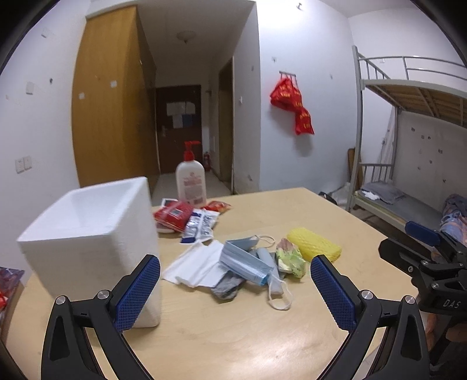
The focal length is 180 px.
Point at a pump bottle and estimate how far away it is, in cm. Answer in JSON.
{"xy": [191, 181], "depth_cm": 48.4}
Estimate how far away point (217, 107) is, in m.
2.948
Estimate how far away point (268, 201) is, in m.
0.583
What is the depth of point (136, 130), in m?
1.791
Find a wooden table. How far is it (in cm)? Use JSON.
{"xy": [233, 321], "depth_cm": 20.9}
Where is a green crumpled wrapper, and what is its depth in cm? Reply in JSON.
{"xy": [288, 260], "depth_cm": 28.8}
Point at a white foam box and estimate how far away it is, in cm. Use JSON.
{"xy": [88, 231], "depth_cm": 12.2}
